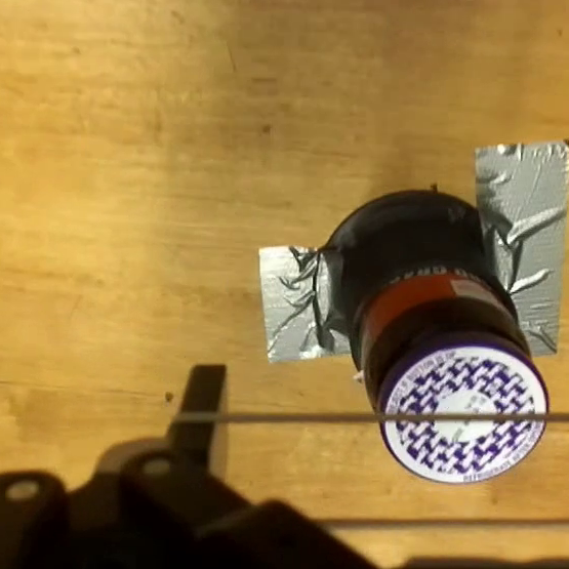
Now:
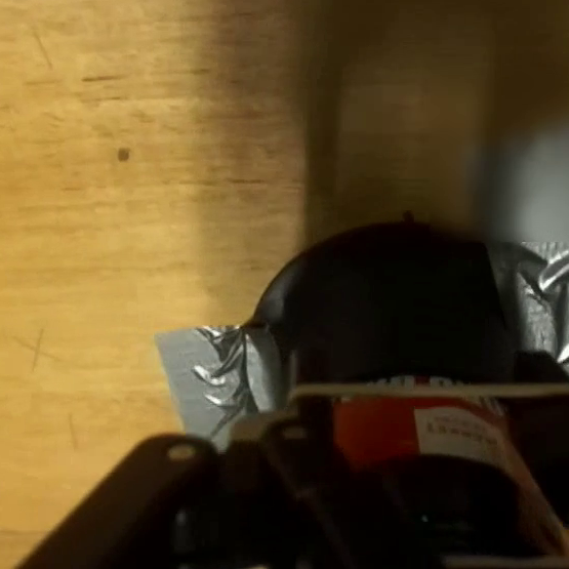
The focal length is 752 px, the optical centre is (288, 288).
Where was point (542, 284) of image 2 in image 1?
[508, 239]
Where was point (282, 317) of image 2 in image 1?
[350, 241]
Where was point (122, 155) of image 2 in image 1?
[265, 129]
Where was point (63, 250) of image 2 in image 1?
[212, 186]
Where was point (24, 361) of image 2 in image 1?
[165, 261]
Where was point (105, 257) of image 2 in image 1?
[238, 194]
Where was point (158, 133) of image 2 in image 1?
[291, 118]
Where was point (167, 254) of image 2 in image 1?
[279, 196]
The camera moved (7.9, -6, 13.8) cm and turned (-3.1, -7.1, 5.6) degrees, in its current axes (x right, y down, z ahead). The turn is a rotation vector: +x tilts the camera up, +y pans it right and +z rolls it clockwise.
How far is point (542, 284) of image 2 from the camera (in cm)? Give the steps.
Match in image 1: (508, 239)
Lens distortion: small
Without the rotation = (508, 239) rotated by (3.1, 7.1, -5.6) degrees = (607, 168)
Shift in y = 168 - 284 = -116 px
Pixels from centre = 168 - 288 = -120 px
Depth = (focal length * move down - pixels from centre * move ahead) / shift = (752 * (-6) - (-120) * 13.8) / (-116) = (-4512 - (-1656)) / (-116) = -2856 / (-116) = 24.6 cm
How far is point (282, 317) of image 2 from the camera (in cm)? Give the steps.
Match in image 1: (350, 241)
Lens distortion: small
Without the rotation = (350, 241) rotated by (3.1, 7.1, -5.6) degrees = (439, 188)
Shift in x = 439 - 282 = 157 px
Pixels from centre = 439 - 288 = 151 px
Depth = (focal length * move right - pixels from centre * move ahead) / shift = (752 * 7.9 - 151 * 13.8) / 157 = (5940.8 - 2083.8) / 157 = 3857 / 157 = 24.6 cm
